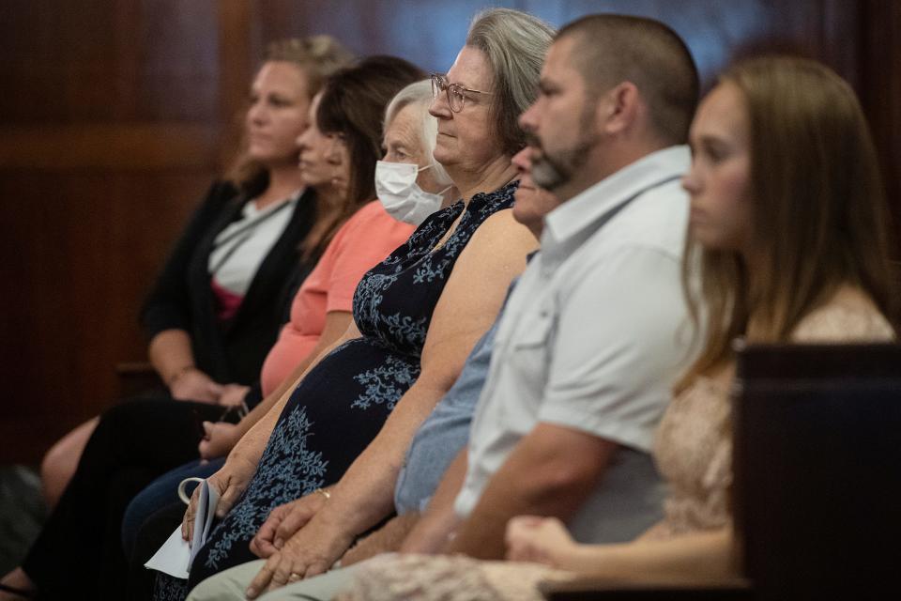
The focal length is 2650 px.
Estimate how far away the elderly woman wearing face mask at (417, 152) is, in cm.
594.9
